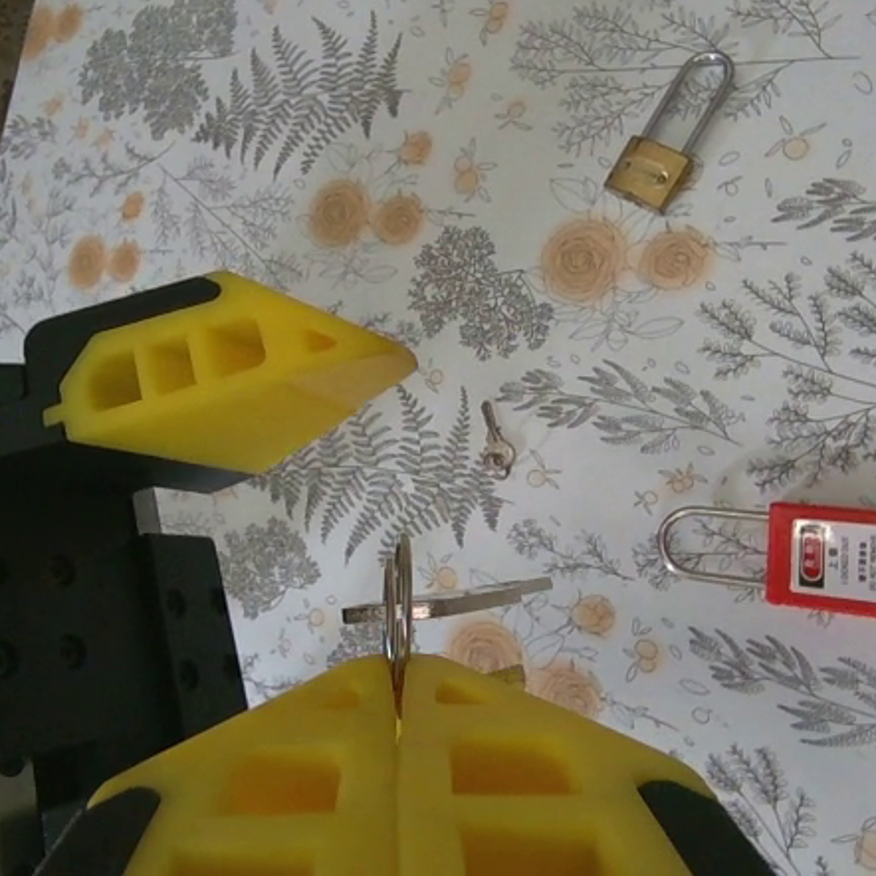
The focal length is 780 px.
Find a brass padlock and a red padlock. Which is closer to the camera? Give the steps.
Brass padlock: at (651, 171), depth ≈ 34.0 cm
Red padlock: at (837, 557), depth ≈ 28.0 cm
Depths: 28.0 < 34.0
Closer to the camera: red padlock
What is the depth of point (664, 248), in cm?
34.5
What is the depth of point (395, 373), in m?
0.150
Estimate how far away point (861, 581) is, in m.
0.275
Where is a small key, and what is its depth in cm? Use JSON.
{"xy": [502, 454], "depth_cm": 37.2}
